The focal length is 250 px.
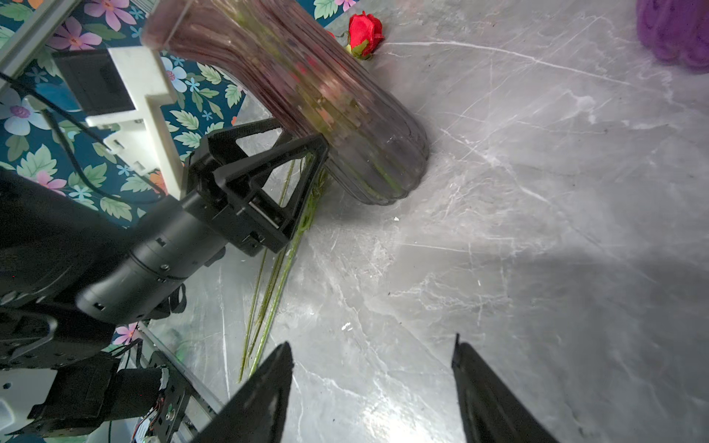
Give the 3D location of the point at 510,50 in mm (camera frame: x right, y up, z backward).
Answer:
(141, 155, -251)

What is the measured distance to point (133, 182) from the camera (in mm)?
650

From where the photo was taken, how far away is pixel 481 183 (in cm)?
21.9

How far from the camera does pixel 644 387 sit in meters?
0.13

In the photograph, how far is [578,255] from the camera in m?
0.16

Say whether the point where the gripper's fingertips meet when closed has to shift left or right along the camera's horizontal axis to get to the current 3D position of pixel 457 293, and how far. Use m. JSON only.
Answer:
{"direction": "right", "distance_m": 0.071}

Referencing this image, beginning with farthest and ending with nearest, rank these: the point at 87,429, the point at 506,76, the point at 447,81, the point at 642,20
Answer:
1. the point at 87,429
2. the point at 447,81
3. the point at 506,76
4. the point at 642,20

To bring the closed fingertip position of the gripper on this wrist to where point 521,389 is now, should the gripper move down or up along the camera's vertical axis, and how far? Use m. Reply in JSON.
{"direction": "down", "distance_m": 0.052}

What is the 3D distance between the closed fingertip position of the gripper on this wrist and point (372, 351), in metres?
0.14

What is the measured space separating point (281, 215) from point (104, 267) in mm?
127

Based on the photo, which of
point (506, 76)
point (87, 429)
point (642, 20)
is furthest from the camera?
point (87, 429)

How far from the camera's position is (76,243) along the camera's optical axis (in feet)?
0.51

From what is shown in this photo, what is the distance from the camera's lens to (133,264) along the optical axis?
17.5 cm

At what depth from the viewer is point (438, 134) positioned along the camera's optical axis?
26.7cm

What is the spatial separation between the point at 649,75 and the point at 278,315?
406mm

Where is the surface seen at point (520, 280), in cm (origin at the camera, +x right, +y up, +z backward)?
(10.6, -4.4, -17.6)

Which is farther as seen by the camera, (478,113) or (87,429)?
(87,429)

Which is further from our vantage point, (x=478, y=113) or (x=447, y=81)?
(x=447, y=81)

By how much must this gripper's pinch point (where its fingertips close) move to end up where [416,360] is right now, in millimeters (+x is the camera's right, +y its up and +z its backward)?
(38, -58, -103)

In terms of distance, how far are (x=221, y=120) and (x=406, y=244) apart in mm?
832

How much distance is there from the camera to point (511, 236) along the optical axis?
189 mm

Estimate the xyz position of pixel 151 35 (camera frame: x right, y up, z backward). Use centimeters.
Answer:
(-13.4, 10.2, -15.1)

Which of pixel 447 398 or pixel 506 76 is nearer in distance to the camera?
pixel 447 398

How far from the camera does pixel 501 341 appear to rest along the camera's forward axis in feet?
0.56

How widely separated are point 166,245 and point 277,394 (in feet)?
0.52

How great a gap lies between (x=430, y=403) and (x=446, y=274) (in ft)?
0.29

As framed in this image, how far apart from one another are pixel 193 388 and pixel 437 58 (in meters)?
0.56
